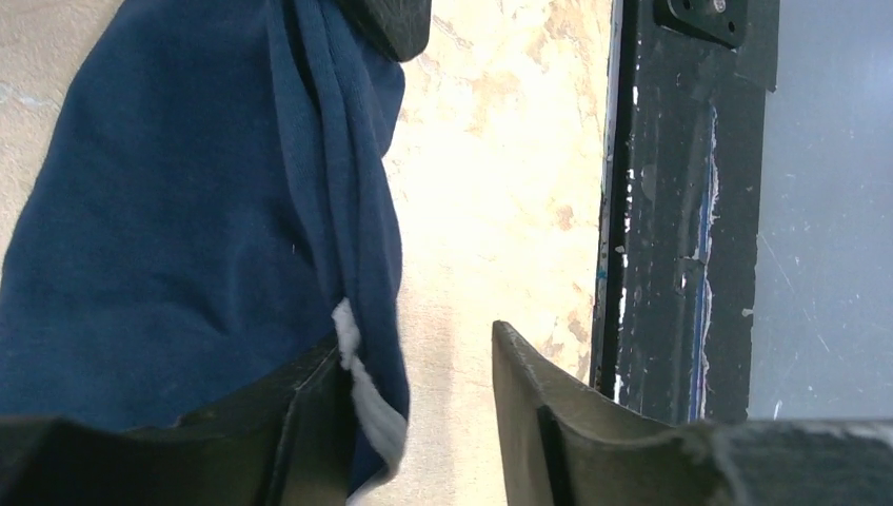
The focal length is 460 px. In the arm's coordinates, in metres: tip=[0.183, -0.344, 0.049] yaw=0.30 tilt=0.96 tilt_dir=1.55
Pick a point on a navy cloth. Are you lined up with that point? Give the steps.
Navy cloth: pixel (205, 226)
Where the gripper would land, going straight down: (391, 319)
Offset right in the image ≈ -0.068 m
Offset up in the image ≈ 0.033 m
Image right, in the arm's axes = (cos(yaw), sin(yaw)) = (cos(0.30), sin(0.30)) = (0.955, 0.296)
Image up, in the arm's axes = (-sin(yaw), cos(yaw)) = (-0.296, 0.955)
Move = offset right * image right + offset up * image up = -0.068 * (0.955, 0.296) + 0.033 * (-0.296, 0.955) = (-0.075, 0.011) m
New position = tip + move = (0.183, -0.344) + (-0.075, 0.011) = (0.108, -0.333) m
Length of the move = sqrt((-0.075)^2 + 0.011^2) = 0.076 m
Lined up (within 0.02 m)? 0.076 >= 0.02, so no
